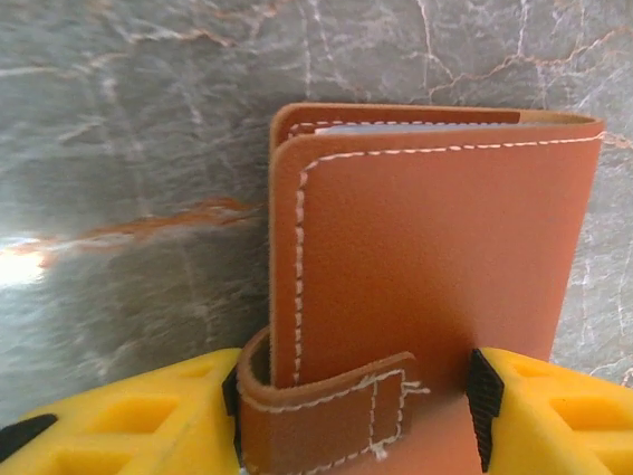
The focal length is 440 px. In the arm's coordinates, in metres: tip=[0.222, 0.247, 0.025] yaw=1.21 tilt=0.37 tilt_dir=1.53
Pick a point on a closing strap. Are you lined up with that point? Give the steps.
Closing strap: pixel (308, 429)
Where the gripper would land: (363, 367)
Offset right in the picture ≈ -0.015 m
Offset up in the picture ≈ 0.004 m
Picture right, in the arm's axes = (cos(yaw), sin(yaw)) = (cos(1.21), sin(1.21)) = (0.353, 0.936)
Picture up, in the arm's axes = (-sin(yaw), cos(yaw)) = (-0.936, 0.353)
Move = offset right * picture right + offset up * picture up = -0.015 * (0.353, 0.936) + 0.004 * (-0.936, 0.353) = (-0.009, -0.013) m
New position = tip + move = (0.222, 0.247) + (-0.009, -0.013) = (0.213, 0.234) m
Length of the move = sqrt((-0.009)^2 + (-0.013)^2) = 0.016 m
Lined up (within 0.02 m)? 0.016 < 0.02, so yes
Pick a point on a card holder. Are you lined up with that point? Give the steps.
Card holder: pixel (422, 243)
Where the gripper would land: (363, 367)
Offset right in the picture ≈ 0.008 m
Offset up in the picture ≈ 0.033 m
Picture right, in the arm's axes = (cos(yaw), sin(yaw)) = (cos(1.21), sin(1.21)) = (0.353, 0.936)
Picture up, in the arm's axes = (-sin(yaw), cos(yaw)) = (-0.936, 0.353)
Move = offset right * picture right + offset up * picture up = 0.008 * (0.353, 0.936) + 0.033 * (-0.936, 0.353) = (-0.028, 0.019) m
New position = tip + move = (0.222, 0.247) + (-0.028, 0.019) = (0.194, 0.266) m
Length of the move = sqrt((-0.028)^2 + 0.019^2) = 0.034 m
Lined up (within 0.02 m)? 0.034 >= 0.02, so no
